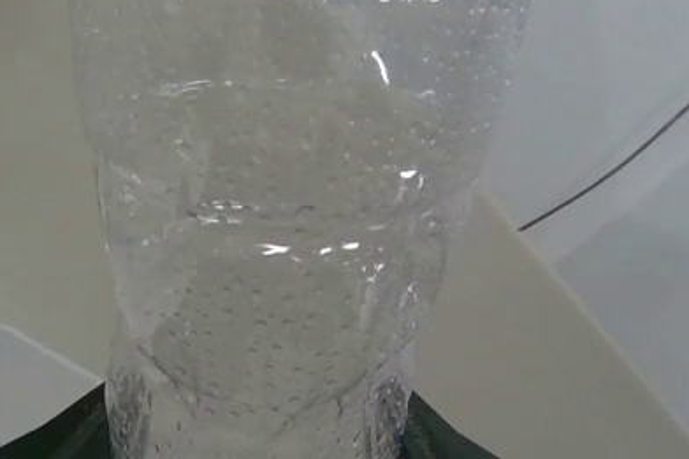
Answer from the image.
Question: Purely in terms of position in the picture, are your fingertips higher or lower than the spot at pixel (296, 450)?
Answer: Higher.

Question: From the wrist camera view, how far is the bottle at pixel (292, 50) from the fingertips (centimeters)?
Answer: 7.7 cm.

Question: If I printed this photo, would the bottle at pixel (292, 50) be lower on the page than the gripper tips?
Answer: No.

